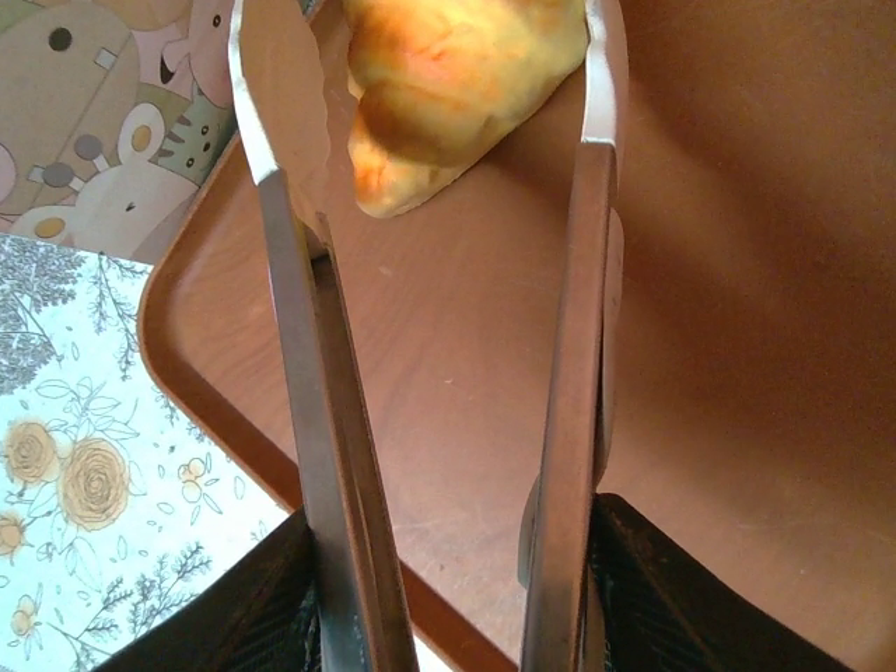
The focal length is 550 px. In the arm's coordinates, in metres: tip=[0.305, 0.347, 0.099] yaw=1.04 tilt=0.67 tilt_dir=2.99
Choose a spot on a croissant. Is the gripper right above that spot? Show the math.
Croissant: pixel (448, 84)
Going straight down, the gripper lands at: (533, 477)
Offset right in the picture ≈ -0.014 m
Offset up in the picture ≈ 0.112 m
Picture right, in the arm's axes = (cos(yaw), sin(yaw)) = (cos(1.04), sin(1.04)) = (0.506, 0.862)
Picture up, in the arm's axes = (-sin(yaw), cos(yaw)) = (-0.862, 0.506)
Move = offset right × picture right + offset up × picture up = -0.014 × (0.506, 0.862) + 0.112 × (-0.862, 0.506) = (-0.104, 0.045) m
Goal = tip + move = (0.305, 0.347) + (-0.104, 0.045) = (0.201, 0.392) m
Length of the move = √((-0.104)² + 0.045²) = 0.113 m
Lined up (within 0.02 m)? 0.113 ≥ 0.02, so no
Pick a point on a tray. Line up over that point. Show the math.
Tray: pixel (728, 280)
Going straight down, the gripper lands at: (533, 477)
Offset right in the picture ≈ 0.061 m
Offset up in the picture ≈ 0.058 m
Picture right, in the arm's axes = (cos(yaw), sin(yaw)) = (cos(1.04), sin(1.04)) = (0.506, 0.862)
Picture up, in the arm's axes = (-sin(yaw), cos(yaw)) = (-0.862, 0.506)
Move = offset right × picture right + offset up × picture up = 0.061 × (0.506, 0.862) + 0.058 × (-0.862, 0.506) = (-0.019, 0.082) m
Goal = tip + move = (0.305, 0.347) + (-0.019, 0.082) = (0.286, 0.429) m
Length of the move = √((-0.019)² + 0.082²) = 0.084 m
Lined up before the move (within 0.02 m)? 0.084 ≥ 0.02, so no
